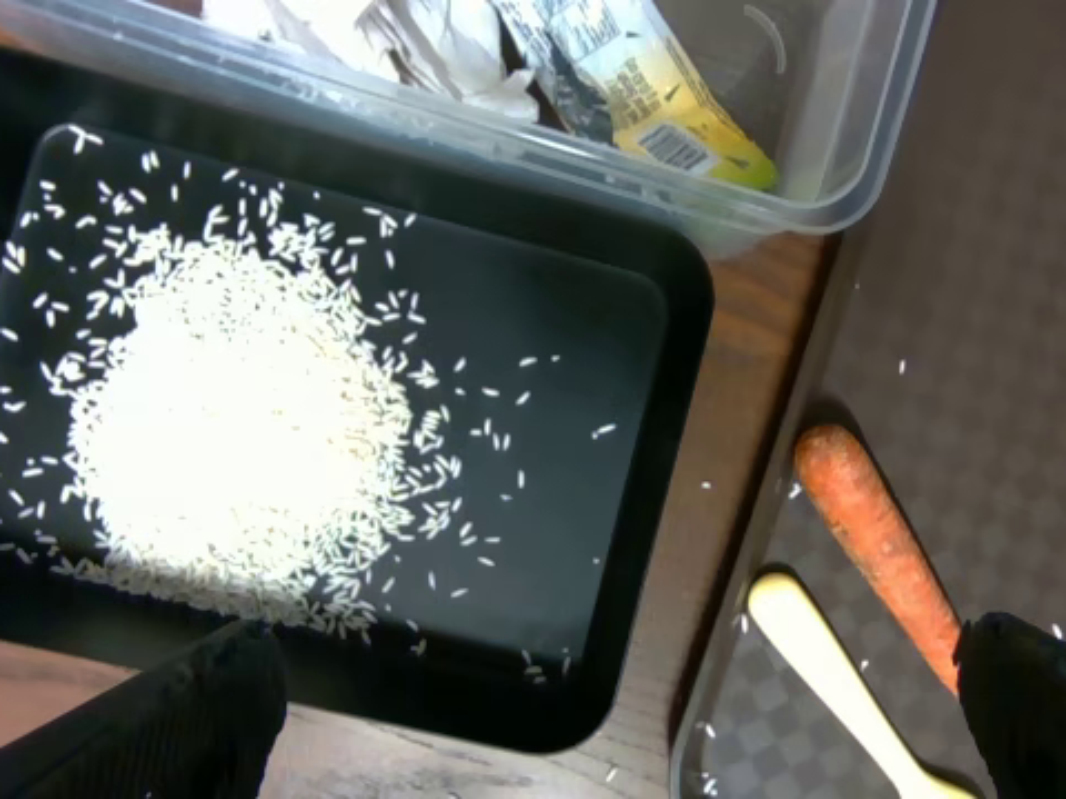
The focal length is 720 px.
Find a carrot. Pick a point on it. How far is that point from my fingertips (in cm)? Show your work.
Where the fingertips would meet: at (609, 655), depth ≈ 9.5 cm
Carrot: at (840, 478), depth ≈ 27.3 cm
Forward = object depth - fingertip depth = 27.3 - 9.5 = 17.8 cm
Right of the fingertips ≈ 8.6 cm
Down from the fingertips ≈ -0.4 cm
Distance = √(forward² + right² + down²) = √(17.8² + 8.6² + (-0.4)²) = 19.8 cm
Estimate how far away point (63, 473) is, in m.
0.267
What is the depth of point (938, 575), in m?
0.297
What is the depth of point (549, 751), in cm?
24.1
